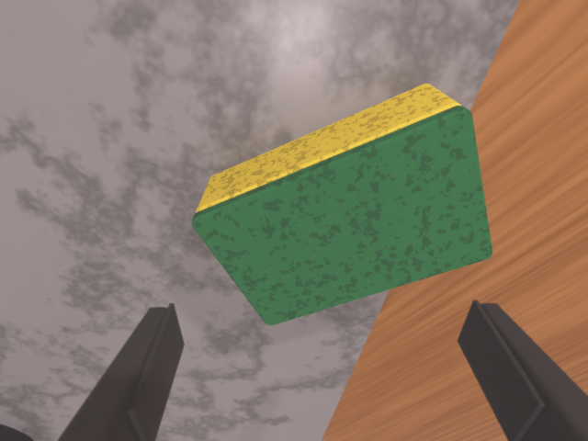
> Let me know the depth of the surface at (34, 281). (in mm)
Around 197 millimetres.
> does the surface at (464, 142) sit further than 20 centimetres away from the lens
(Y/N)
N.
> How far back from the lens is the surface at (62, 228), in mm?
Around 176 millimetres.
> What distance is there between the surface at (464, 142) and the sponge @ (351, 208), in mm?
Around 43 millimetres.
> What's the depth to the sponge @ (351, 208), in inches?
Around 4.9 inches.
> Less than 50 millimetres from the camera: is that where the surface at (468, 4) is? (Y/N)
N.
